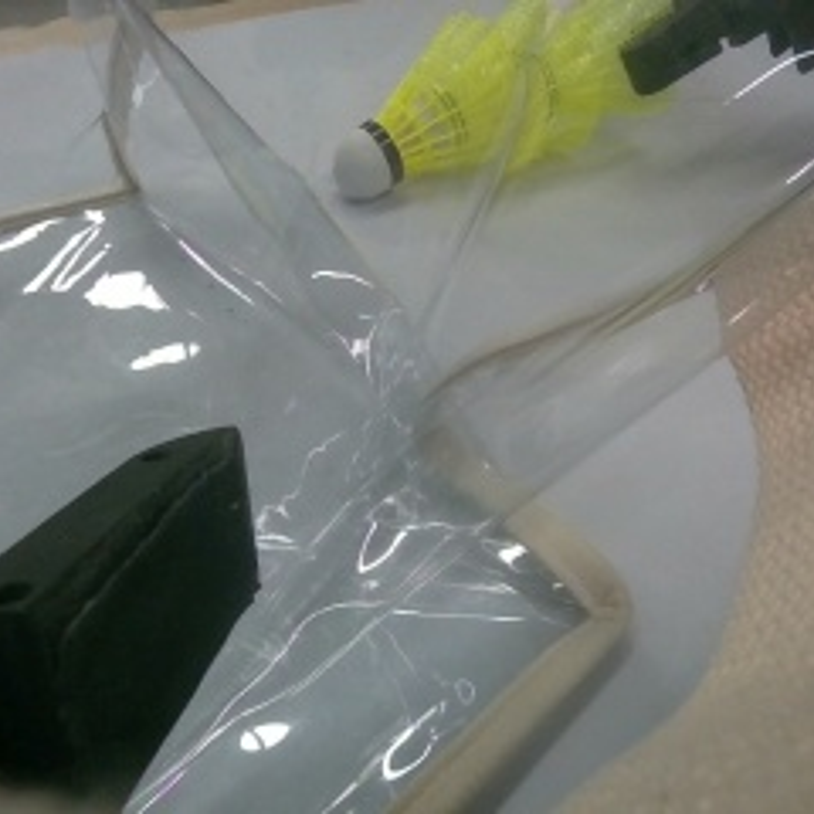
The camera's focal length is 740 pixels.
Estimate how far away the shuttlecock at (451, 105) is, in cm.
29.1
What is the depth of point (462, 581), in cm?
16.7
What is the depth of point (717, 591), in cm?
17.8
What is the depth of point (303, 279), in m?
0.249
